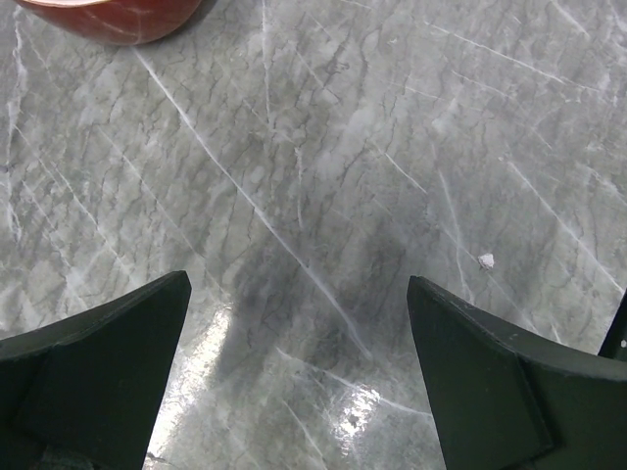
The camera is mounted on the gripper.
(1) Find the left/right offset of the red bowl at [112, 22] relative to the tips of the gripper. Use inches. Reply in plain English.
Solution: With respect to the gripper tips, the lateral displacement of the red bowl at [112, 22] is 3.6 inches left.
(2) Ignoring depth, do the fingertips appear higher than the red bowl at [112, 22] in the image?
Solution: No.
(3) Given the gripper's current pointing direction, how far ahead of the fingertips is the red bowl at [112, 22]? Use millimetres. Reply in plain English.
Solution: Only counting the approach direction, the red bowl at [112, 22] is forward of the fingertip plane by 113 millimetres.
